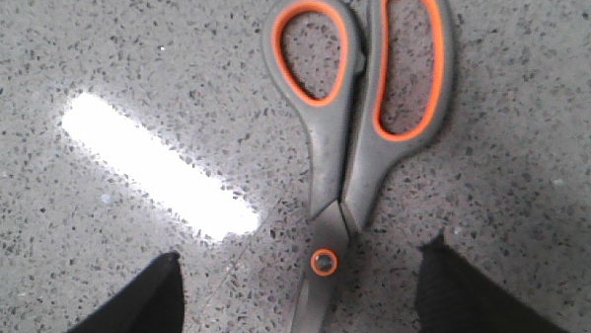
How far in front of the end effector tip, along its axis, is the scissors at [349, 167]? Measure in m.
Approx. 0.082 metres.
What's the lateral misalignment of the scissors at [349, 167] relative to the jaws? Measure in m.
Right: 0.019 metres.
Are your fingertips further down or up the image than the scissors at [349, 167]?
Down.
